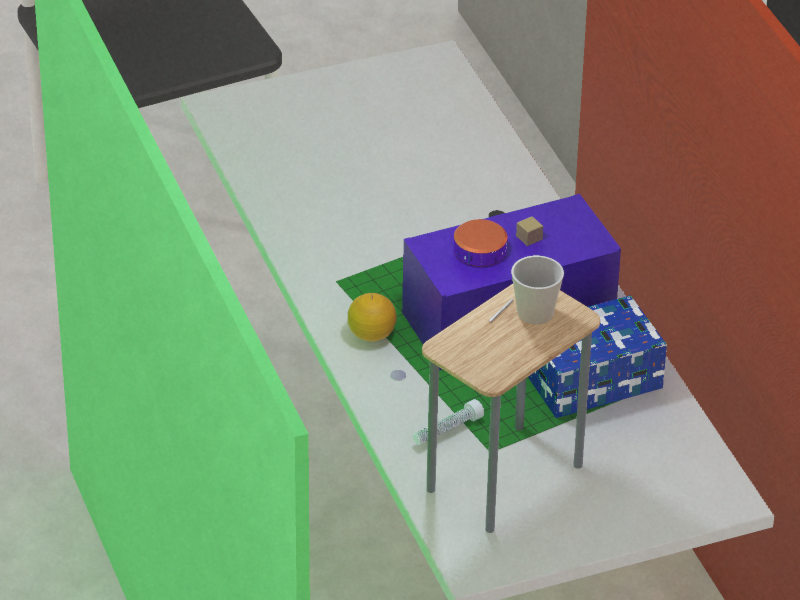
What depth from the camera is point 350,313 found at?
16.288ft

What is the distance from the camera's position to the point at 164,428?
198.22 inches

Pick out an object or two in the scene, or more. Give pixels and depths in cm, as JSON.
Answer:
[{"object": "bolt", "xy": [453, 420], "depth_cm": 481.9}, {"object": "cube", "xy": [529, 231], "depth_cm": 492.2}]

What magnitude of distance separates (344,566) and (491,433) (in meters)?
1.31

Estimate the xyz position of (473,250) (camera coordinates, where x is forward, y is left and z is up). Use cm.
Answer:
(487.8, -11.6, 7.8)

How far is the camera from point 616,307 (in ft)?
16.15

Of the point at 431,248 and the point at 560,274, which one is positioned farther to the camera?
the point at 431,248

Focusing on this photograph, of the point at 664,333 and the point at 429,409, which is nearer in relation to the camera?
the point at 429,409

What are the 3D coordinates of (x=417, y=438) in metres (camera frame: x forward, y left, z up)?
(4.790, -0.027, -0.215)

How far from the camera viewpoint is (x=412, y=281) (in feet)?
16.27

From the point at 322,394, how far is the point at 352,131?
2.869 feet

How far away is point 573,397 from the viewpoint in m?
4.84

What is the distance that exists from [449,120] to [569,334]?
97.9 cm

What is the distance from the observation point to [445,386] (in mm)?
4913

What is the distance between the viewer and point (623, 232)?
19.051 ft

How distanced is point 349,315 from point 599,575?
1.05 m

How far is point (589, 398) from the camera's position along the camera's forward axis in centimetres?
486.1

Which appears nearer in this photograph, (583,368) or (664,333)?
(583,368)
